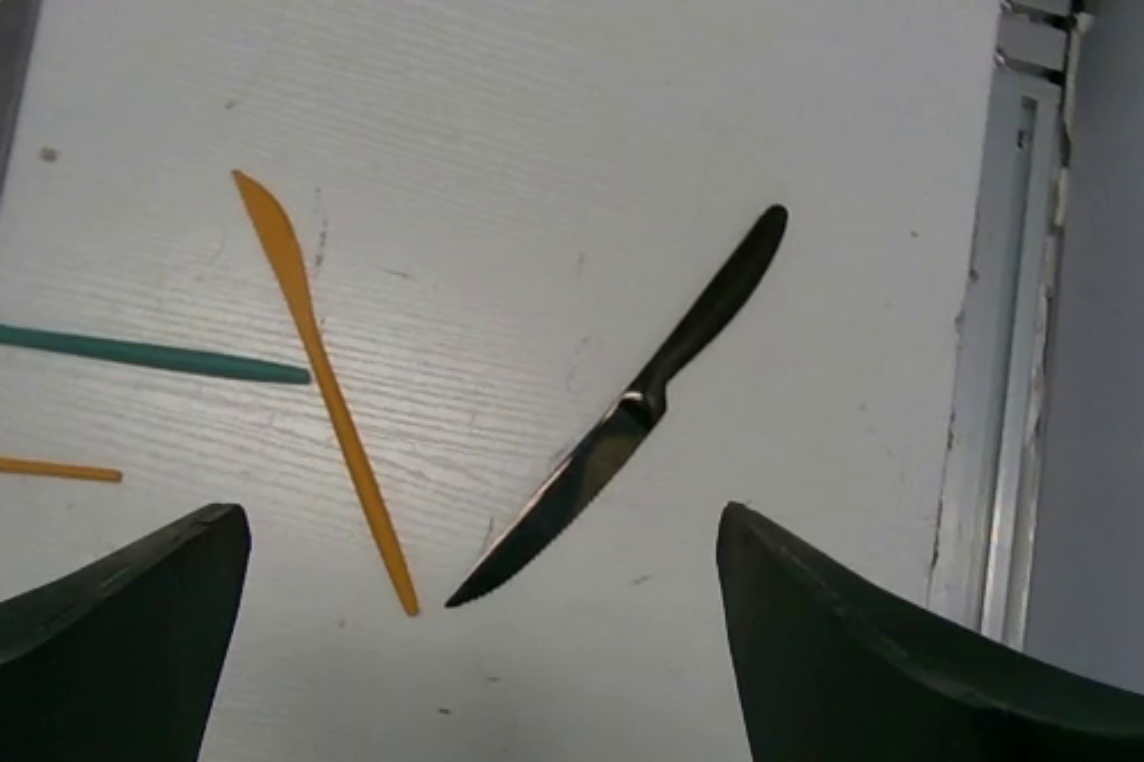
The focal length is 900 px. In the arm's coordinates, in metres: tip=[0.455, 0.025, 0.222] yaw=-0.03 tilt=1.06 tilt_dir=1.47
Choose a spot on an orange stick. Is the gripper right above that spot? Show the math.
Orange stick: pixel (271, 220)
Where the gripper would land: (436, 557)
Gap right in the image: about -0.069 m
Gap up in the image: about 0.132 m
Image right, in the arm's axes = (cos(yaw), sin(yaw)) = (cos(-0.03), sin(-0.03)) = (1.000, -0.030)
Image up, in the arm's axes = (-sin(yaw), cos(yaw)) = (0.030, 1.000)
Move = gap right * image right + gap up * image up = -0.069 * (1.000, -0.030) + 0.132 * (0.030, 1.000) = (-0.065, 0.134) m
New position = tip + move = (0.455, 0.025) + (-0.065, 0.134) = (0.390, 0.159) m
Length of the move = sqrt((-0.065)^2 + 0.134^2) = 0.149 m
Lined up (within 0.02 m)? 0.149 >= 0.02, so no
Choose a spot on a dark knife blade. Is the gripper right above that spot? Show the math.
Dark knife blade: pixel (616, 438)
Where the gripper would land: (436, 557)
Gap right in the image: about 0.072 m
Gap up in the image: about 0.048 m
Image right, in the arm's axes = (cos(yaw), sin(yaw)) = (cos(-0.03), sin(-0.03)) = (1.000, -0.030)
Image up, in the arm's axes = (-sin(yaw), cos(yaw)) = (0.030, 1.000)
Move = gap right * image right + gap up * image up = 0.072 * (1.000, -0.030) + 0.048 * (0.030, 1.000) = (0.073, 0.046) m
New position = tip + move = (0.455, 0.025) + (0.073, 0.046) = (0.528, 0.071) m
Length of the move = sqrt(0.073^2 + 0.046^2) = 0.086 m
Lined up (within 0.02 m)? 0.086 >= 0.02, so no
